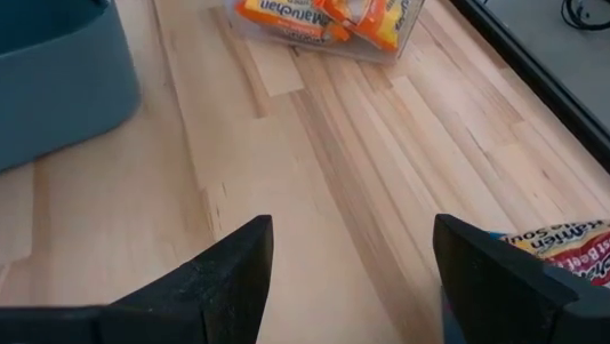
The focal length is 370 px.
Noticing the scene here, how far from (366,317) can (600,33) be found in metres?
2.350

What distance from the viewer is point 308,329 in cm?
27.8

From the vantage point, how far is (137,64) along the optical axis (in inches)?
16.80

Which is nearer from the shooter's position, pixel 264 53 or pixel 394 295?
pixel 394 295

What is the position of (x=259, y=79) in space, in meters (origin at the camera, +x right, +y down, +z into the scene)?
(-0.050, -0.104, 0.419)

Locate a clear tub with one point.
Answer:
[326, 2]

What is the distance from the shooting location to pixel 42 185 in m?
0.339

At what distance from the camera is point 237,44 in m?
0.450

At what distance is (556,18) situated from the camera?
1.914 metres

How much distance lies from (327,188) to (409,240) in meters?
0.087

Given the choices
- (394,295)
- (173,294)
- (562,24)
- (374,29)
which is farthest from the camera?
(562,24)

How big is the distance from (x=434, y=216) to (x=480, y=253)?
266 mm

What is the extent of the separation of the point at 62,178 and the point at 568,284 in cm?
38.6

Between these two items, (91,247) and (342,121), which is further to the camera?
(342,121)

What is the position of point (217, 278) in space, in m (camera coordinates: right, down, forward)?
(-0.016, 0.019, 0.068)

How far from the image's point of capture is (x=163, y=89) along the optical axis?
0.406 m

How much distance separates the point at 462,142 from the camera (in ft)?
1.241

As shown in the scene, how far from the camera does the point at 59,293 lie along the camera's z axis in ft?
0.948
